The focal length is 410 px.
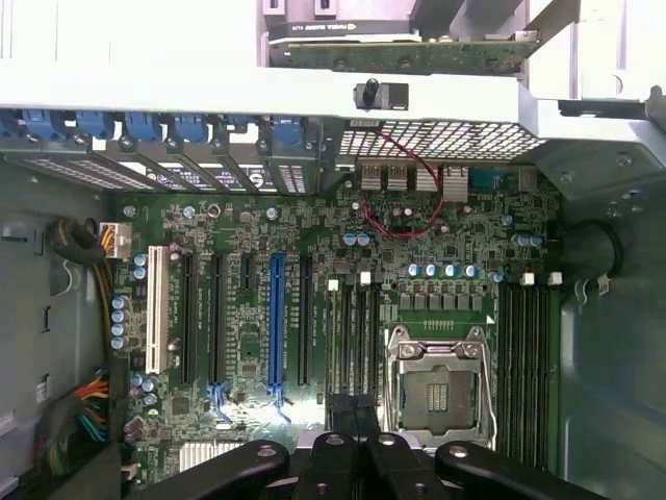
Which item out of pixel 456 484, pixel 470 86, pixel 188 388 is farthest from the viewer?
pixel 188 388

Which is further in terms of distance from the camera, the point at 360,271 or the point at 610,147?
the point at 360,271

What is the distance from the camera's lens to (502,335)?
0.299 metres

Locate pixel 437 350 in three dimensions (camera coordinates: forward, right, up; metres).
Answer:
(0.295, 0.076, -0.069)

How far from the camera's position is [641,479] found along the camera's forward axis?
0.230m

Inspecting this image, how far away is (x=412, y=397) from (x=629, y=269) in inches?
6.36

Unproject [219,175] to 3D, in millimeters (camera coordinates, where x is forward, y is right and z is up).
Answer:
(238, -66, 46)

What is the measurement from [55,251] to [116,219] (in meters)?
0.068

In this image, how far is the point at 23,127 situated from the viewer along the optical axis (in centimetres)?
18.2

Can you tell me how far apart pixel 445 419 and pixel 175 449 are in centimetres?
19.7

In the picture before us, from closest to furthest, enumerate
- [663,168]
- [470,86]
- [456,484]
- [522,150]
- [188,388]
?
[456,484] → [470,86] → [663,168] → [522,150] → [188,388]

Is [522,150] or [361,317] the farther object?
[361,317]

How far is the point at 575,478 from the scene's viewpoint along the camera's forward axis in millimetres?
287

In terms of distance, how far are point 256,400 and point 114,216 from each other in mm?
168

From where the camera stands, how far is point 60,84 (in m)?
0.142

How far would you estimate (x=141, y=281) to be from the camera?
291 millimetres

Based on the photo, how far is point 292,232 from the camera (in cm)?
29.8

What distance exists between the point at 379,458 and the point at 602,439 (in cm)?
24.2

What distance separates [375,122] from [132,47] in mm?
238

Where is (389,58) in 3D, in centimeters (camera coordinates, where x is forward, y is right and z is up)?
(24.9, 3.5, 12.0)

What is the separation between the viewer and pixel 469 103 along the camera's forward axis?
0.487ft

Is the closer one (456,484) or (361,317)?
(456,484)

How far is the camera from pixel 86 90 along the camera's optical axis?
142 millimetres
